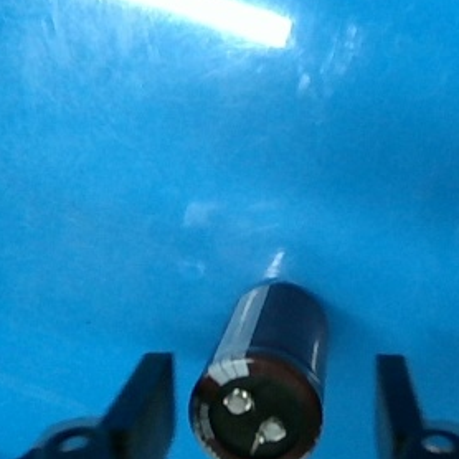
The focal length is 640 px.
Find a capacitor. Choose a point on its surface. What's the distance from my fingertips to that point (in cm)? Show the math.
Where the fingertips would meet: at (272, 410), depth ≈ 16.4 cm
Capacitor: at (260, 378), depth ≈ 13.6 cm
Ahead = object depth − fingertip depth = 13.6 − 16.4 = -2.8 cm
Right of the fingertips ≈ -0.1 cm
Down from the fingertips ≈ -1.7 cm
Straight-line distance = √(ahead² + right² + down²) = √((-2.8)² + (-0.1)² + (-1.7)²) = 3.3 cm
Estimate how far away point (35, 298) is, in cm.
19.1
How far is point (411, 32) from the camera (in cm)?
17.3
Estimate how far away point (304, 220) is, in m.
0.183
